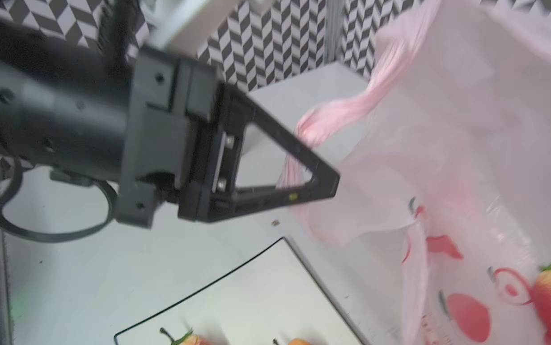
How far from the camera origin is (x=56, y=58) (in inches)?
5.20

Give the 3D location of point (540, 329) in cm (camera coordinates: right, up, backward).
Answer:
(29.5, -16.4, -30.6)

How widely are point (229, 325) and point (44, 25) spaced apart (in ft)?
1.635

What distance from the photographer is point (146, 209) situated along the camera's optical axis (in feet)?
0.405

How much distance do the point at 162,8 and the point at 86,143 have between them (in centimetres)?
6.4

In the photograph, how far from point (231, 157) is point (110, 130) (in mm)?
56

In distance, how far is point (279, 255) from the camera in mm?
385

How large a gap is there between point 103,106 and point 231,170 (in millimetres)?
63

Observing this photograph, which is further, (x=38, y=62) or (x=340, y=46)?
(x=340, y=46)

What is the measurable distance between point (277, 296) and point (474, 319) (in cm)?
22.6

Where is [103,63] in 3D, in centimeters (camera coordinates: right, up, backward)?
(-7.2, 4.1, -13.4)

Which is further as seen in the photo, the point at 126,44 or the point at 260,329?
the point at 260,329

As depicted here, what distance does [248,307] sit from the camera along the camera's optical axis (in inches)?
13.28

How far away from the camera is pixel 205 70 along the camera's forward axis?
0.400 feet

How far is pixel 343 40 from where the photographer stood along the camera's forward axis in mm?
710

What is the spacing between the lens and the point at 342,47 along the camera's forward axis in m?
0.716

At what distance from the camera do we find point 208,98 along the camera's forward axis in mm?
123

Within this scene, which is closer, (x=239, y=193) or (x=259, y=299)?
(x=239, y=193)

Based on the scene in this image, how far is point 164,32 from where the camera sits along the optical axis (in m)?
0.133

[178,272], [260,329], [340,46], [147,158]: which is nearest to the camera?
[147,158]

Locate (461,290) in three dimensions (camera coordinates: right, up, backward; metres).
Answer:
(0.226, -0.134, -0.342)

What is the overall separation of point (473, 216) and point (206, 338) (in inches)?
15.28

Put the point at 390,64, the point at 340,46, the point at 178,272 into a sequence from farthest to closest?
the point at 340,46 → the point at 178,272 → the point at 390,64
